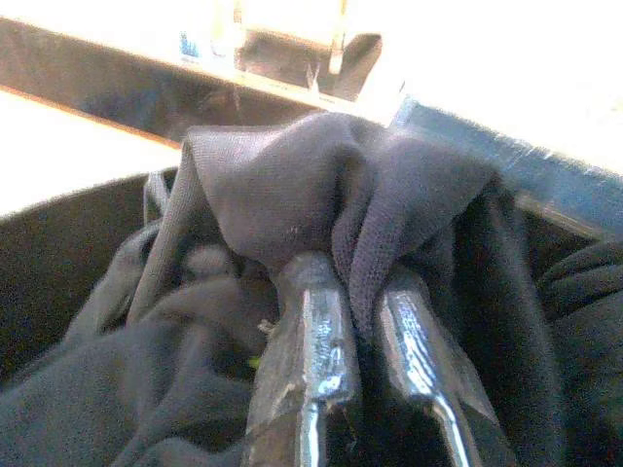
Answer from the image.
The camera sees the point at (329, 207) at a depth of 0.088 m.
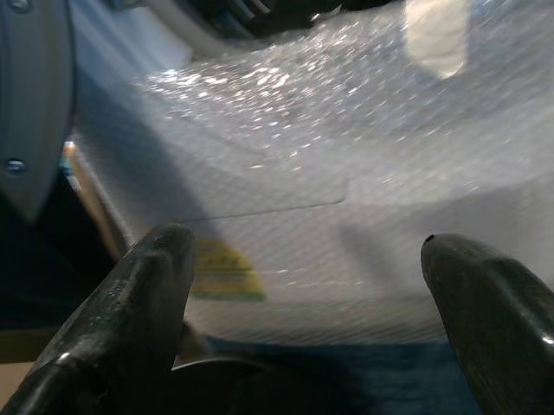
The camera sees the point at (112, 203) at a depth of 0.309 m.
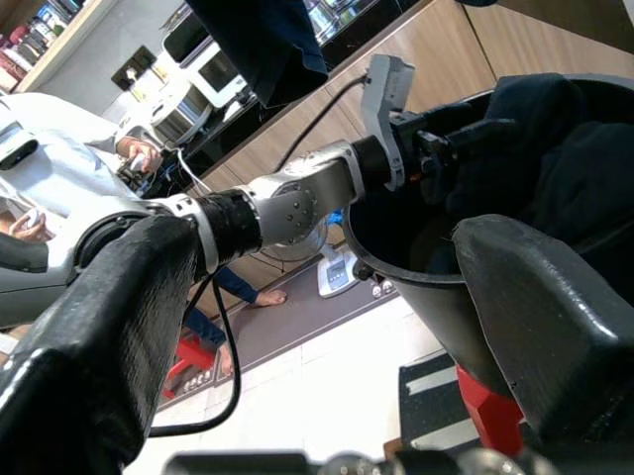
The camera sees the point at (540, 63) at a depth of 0.972 m.
